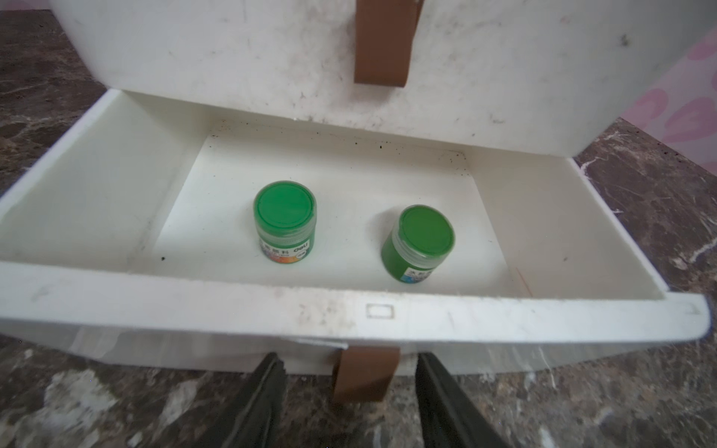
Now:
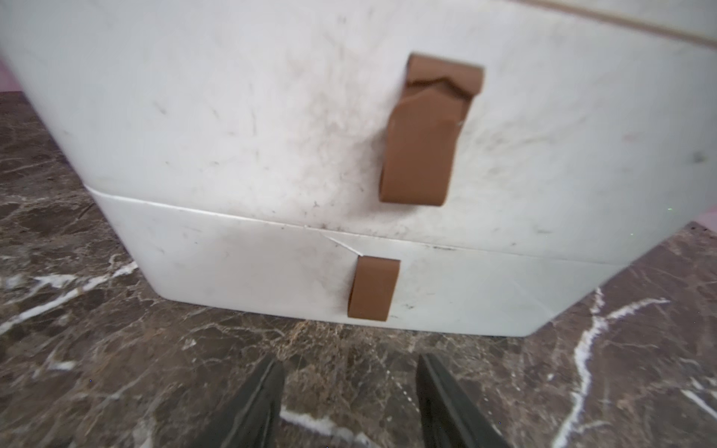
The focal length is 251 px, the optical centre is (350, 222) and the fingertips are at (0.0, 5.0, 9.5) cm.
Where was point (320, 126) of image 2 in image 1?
[301, 11]
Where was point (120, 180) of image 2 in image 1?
[129, 74]
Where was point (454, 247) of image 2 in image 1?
[423, 138]
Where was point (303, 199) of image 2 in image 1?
[291, 90]
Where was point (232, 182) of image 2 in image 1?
[229, 73]
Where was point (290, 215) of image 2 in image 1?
[281, 107]
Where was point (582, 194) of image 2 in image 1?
[528, 81]
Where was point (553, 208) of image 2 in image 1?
[505, 97]
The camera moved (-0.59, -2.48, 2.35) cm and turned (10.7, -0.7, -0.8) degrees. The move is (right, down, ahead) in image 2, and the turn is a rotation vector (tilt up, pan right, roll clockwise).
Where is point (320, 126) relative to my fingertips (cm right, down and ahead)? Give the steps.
Same point in image 1: (301, 11)
Lens distortion: small, but non-square pixels can throw off triangulation
Depth ≈ 7.6 cm
Right of the camera ≈ -0.9 cm
Down from the camera ≈ -2.7 cm
Offset = (right, down, depth) - fingertips = (-0.9, -2.7, 7.6) - (0.0, 5.0, 9.5) = (-0.9, -7.7, -1.9) cm
If I closed now, would that point be between the fingertips? no
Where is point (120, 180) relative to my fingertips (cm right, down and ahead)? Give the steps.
Same point in image 1: (129, 74)
Lens distortion: small, but non-square pixels can throw off triangulation
Depth ≈ 9.2 cm
Right of the camera = (x - centre x) × depth / focal length = (120 - 350) × 9.2 / 251 = -8.4 cm
Down from the camera = (y - centre y) × depth / focal length = (180 - 222) × 9.2 / 251 = -1.5 cm
Offset = (right, down, depth) - fingertips = (-8.4, -1.5, 9.2) - (0.0, 5.0, 9.5) = (-8.4, -6.5, -0.3) cm
If I closed now, would that point be between the fingertips? no
